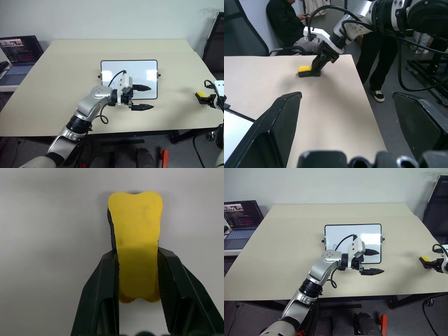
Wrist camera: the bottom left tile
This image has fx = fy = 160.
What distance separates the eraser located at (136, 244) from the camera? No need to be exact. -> The depth at the eraser located at (136, 244) is 9 centimetres.
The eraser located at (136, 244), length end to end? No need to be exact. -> Judging from the image, the eraser located at (136, 244) is about 6 centimetres long.
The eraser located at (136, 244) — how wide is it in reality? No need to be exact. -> The width of the eraser located at (136, 244) is 3 centimetres.
